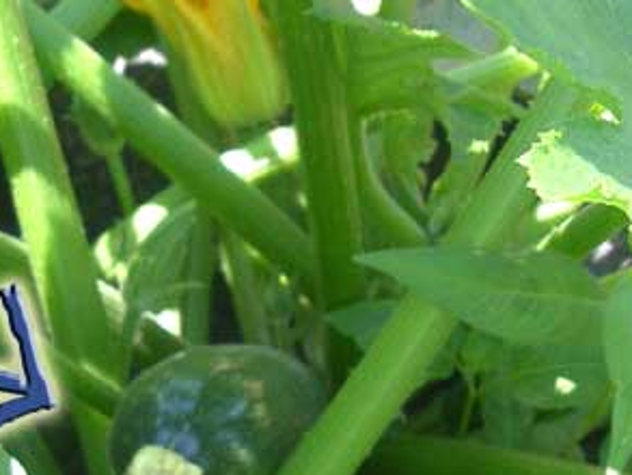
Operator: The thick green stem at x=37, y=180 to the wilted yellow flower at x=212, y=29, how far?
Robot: approx. 0.14 m
